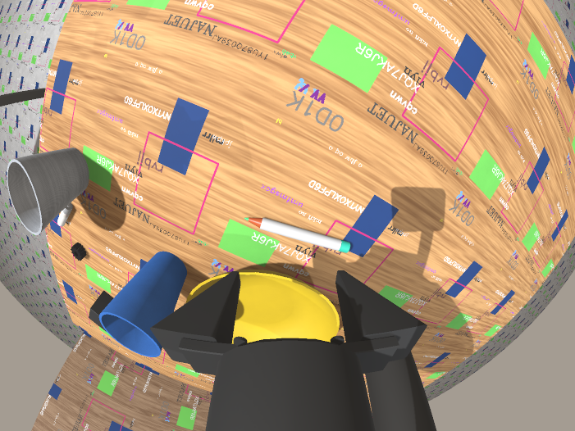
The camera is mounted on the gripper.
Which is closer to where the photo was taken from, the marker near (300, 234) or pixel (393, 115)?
pixel (393, 115)

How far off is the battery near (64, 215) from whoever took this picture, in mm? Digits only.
217

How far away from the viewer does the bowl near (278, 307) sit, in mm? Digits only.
280

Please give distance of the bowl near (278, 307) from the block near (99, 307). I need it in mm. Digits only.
301

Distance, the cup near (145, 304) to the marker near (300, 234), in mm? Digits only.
163

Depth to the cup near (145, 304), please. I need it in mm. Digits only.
173

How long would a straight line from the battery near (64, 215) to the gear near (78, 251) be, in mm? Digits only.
61

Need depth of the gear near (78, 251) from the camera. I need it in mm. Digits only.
244

